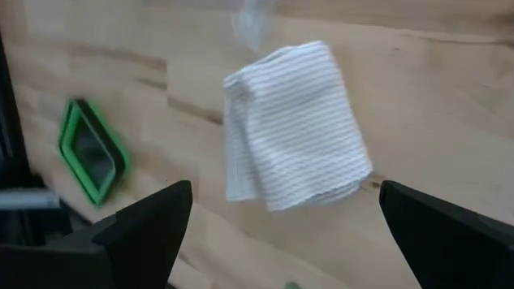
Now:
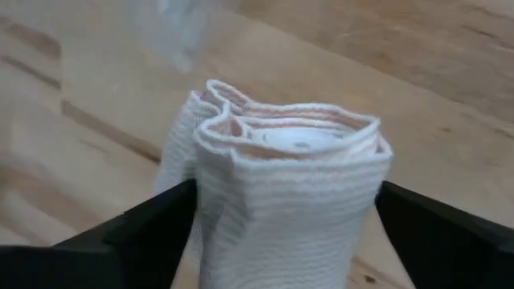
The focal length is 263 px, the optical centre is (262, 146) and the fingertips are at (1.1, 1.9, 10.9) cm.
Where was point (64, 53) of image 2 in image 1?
[168, 65]
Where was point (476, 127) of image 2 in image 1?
[415, 41]
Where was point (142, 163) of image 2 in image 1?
[214, 127]
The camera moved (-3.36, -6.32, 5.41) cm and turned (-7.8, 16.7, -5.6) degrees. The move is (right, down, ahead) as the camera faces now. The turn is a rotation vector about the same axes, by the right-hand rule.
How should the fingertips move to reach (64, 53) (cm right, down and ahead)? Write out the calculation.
Same point in image 1: (168, 65)
Lens distortion: small
Corrected for the turn = (168, 65) rotated by (7.8, -16.7, 5.6) degrees = (72, -10)
Shift in y = -10 - 53 = -63 px
Pixels from centre = -10 - 146 = -156 px
Depth = (focal length * move down - pixels from centre * move ahead) / shift = (263 * (-6.32) - (-156) * 5.41) / (-63) = (-1662.16 - (-843.96)) / (-63) = -818.2 / (-63) = 13.0 cm
Right of the camera = (x - centre x) * depth / focal length = (64 - 262) * 13.0 / 263 = -9.8 cm
Down from the camera = (y - centre y) * depth / focal length = (53 - 146) * 13.0 / 263 = -4.6 cm
From the fingertips = (right, down, depth) - fingertips = (-9.8, -4.6, 13.0) - (1.1, 1.9, 10.9) = (-10.9, -6.5, 2.1) cm
Between the fingers? no
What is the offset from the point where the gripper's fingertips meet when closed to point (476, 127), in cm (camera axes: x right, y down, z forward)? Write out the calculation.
Same point in image 1: (415, 41)
Lens distortion: small
Corrected for the turn = (415, 41) rotated by (7.8, -16.7, 5.6) degrees = (341, 24)
Shift in x = 341 - 476 = -135 px
Pixels from centre = 341 - 262 = 79 px
Depth = (focal length * move right - pixels from centre * move ahead) / shift = (263 * (-3.36) - 79 * 5.41) / (-135) = (-883.68 - 427.39) / (-135) = -1311.07 / (-135) = 9.7 cm
Right of the camera = (x - centre x) * depth / focal length = (476 - 262) * 9.7 / 263 = 7.9 cm
Down from the camera = (y - centre y) * depth / focal length = (127 - 146) * 9.7 / 263 = -0.7 cm
From the fingertips = (right, down, depth) - fingertips = (7.9, -0.7, 9.7) - (1.1, 1.9, 10.9) = (6.8, -2.6, -1.2) cm
Between the fingers? no
